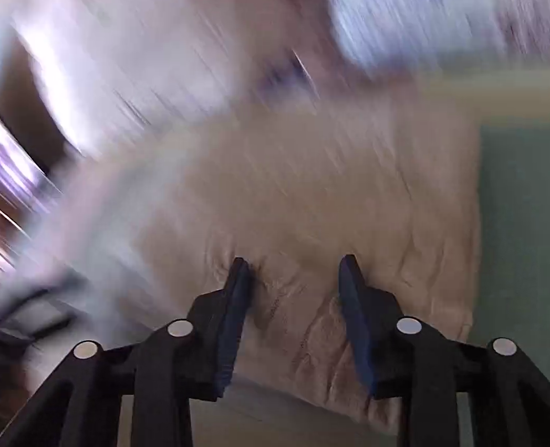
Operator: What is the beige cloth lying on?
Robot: The beige cloth is lying on a pale greenish surface.
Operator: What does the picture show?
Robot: A black two-fingered gripper is in front of a wrinkled beige piece of cloth lying on a pale greenish surface, with blurry whitish shapes behind.
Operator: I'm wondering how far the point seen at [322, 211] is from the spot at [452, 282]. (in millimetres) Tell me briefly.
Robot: Best guess: 75mm.
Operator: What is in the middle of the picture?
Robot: It is a wrinkled beige or tan piece of what looks like fabric.
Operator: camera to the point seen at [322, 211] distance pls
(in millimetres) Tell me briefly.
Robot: Roughly 165mm from the viewpoint.
